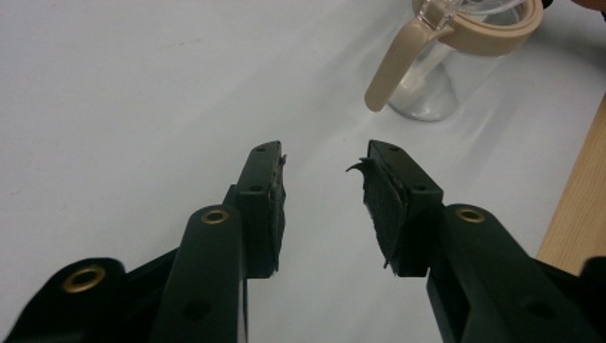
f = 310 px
**Work out how far pixel 305,63 is from the camera's viewpoint. I need it in cm. A rough figure will do.**
28 cm

**From where the camera is, is pixel 316,102 the more distant one compared to pixel 582,27? Return a boolean.**
false

**Can you tell how far pixel 223,37 is from the camera, in cm? A rough figure will do.**
28 cm

**Let me know the depth of pixel 486,159. I need it in cm. A rough figure will do.**
26 cm

**distance camera pixel 29,55
I need it in cm. A rough figure will do.**
24 cm

**How far away from the viewer does pixel 60,213 sit, in cm? A rough figure will do.**
20 cm

